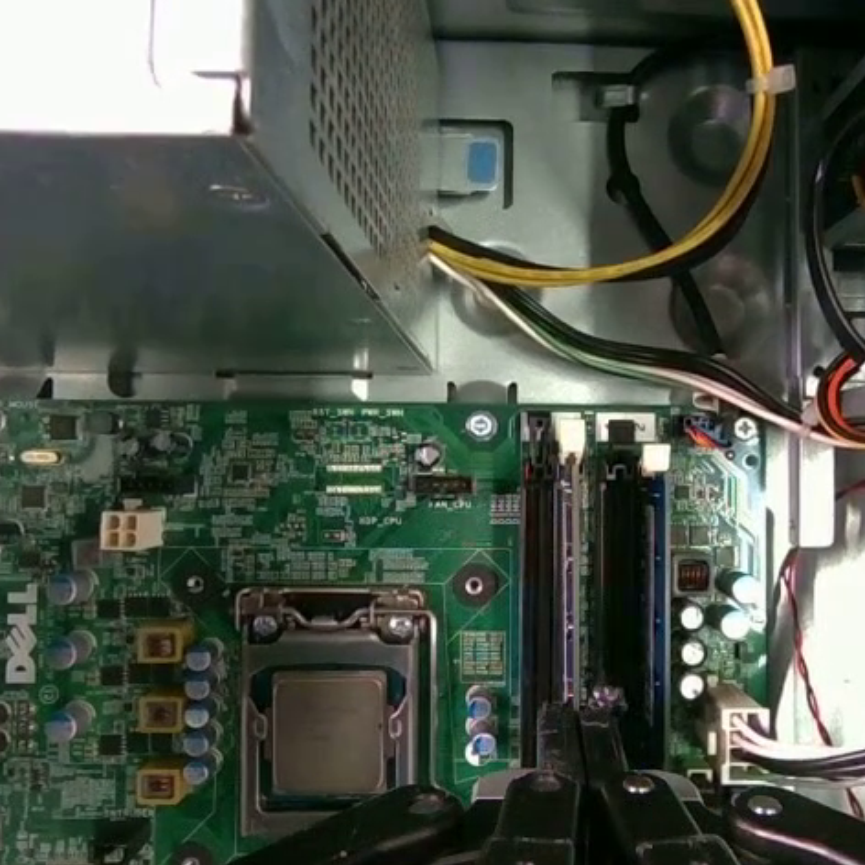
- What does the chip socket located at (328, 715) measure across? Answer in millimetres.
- ~30 mm
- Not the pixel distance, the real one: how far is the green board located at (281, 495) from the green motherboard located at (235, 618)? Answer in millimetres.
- ~35 mm
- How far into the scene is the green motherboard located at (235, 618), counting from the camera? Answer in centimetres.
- ~19.3 cm
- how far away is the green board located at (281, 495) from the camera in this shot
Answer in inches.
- ~7.8 in
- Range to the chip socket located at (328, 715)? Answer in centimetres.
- ~19.0 cm
